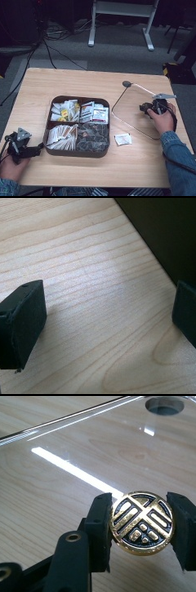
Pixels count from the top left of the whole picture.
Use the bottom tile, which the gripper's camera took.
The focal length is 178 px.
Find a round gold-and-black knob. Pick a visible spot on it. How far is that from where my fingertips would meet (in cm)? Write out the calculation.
Where the fingertips would meet: at (138, 504), depth: about 11.2 cm
Round gold-and-black knob: at (141, 522), depth: about 8.5 cm
Forward = object depth - fingertip depth = 8.5 - 11.2 = -2.7 cm
Right of the fingertips: about 0.0 cm
Down from the fingertips: about 0.7 cm
Straight-line distance = sqrt(forward^2 + right^2 + down^2) = sqrt((-2.7)^2 + 0.0^2 + 0.7^2) = 2.8 cm
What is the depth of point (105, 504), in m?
0.088
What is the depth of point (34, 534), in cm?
14.1
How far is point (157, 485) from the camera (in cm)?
16.1
